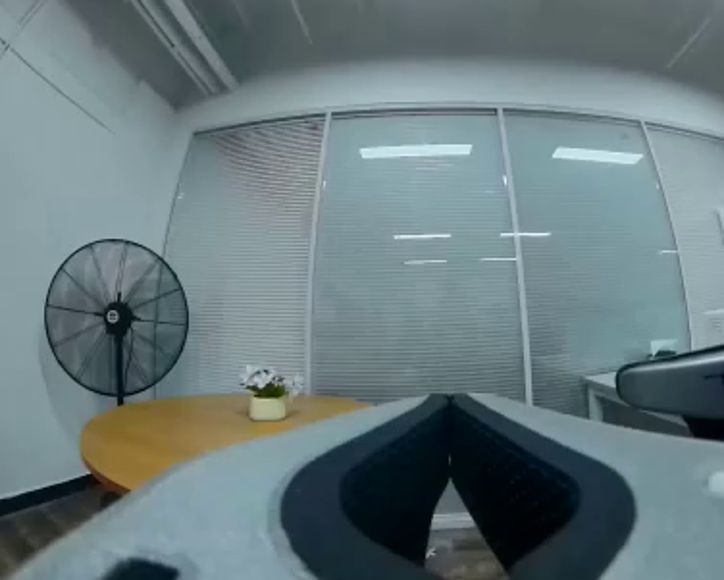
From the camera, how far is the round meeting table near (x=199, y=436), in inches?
approximately 31.4 in
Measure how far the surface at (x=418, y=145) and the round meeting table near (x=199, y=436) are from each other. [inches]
approximately 65.6 in
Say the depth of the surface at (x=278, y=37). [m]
approximately 1.936 m
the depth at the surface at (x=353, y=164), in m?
approximately 1.629 m
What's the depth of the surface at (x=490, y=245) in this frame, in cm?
approximately 139.2 cm
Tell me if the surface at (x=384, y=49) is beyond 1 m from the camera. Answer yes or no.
yes
